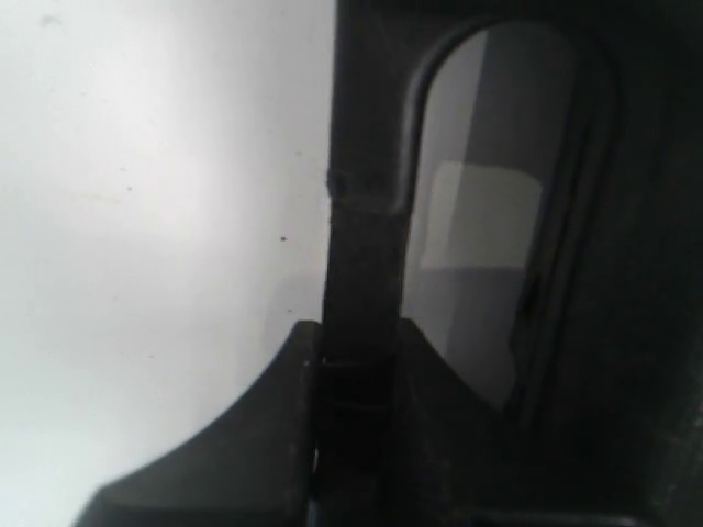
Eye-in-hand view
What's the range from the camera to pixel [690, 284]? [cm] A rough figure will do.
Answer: Roughly 8 cm from the viewpoint.
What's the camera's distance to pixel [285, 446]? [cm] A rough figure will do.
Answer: 7 cm, roughly.
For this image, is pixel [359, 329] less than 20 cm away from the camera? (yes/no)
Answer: yes
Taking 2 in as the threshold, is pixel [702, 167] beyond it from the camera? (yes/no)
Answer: yes
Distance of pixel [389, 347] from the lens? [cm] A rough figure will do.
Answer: Estimated at 10 cm.
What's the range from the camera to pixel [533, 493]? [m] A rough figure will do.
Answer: 0.06 m from the camera.
